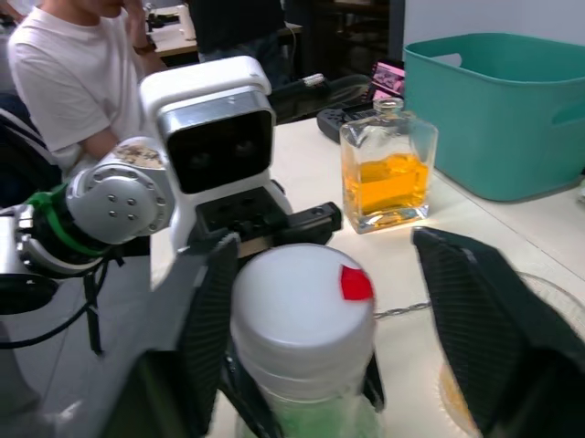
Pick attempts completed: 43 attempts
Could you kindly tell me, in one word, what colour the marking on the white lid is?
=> Red
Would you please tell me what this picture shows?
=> A robotic gripper is near a white-topped container on a pale table, with another robot arm, a bottle of orange liquid, a teal bin and people in the background.
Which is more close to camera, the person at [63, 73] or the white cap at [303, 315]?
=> white cap
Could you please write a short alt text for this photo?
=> A robot arm at a white table with a lidded container and a glass bottle of amber liquid.
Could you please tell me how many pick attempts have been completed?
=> 43 attempts
